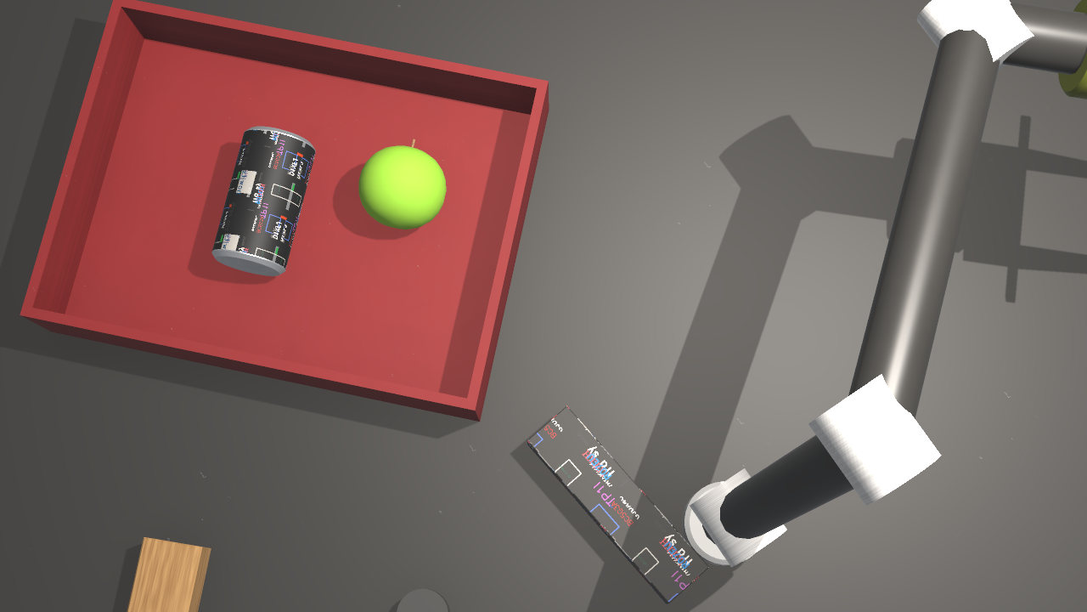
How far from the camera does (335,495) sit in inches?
47.81

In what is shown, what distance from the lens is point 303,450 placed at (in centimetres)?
122.3

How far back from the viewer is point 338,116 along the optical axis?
128.5cm

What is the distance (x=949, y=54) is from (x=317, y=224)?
23.76 inches

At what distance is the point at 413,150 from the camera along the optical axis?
121.0cm

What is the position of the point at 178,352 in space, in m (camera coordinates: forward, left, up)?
(1.194, 0.318, -0.040)

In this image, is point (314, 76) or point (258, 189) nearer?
point (258, 189)

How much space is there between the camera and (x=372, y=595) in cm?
119.6

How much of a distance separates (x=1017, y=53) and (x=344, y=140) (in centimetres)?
62.1

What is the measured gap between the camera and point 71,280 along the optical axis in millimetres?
1248

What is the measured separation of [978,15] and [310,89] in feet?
2.095

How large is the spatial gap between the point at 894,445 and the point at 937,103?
0.240 m

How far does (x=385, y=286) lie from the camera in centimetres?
125.0

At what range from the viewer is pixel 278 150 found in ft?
3.972

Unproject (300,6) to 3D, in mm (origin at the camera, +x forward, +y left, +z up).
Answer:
(1312, 233, 287)

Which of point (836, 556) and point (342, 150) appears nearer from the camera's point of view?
point (836, 556)
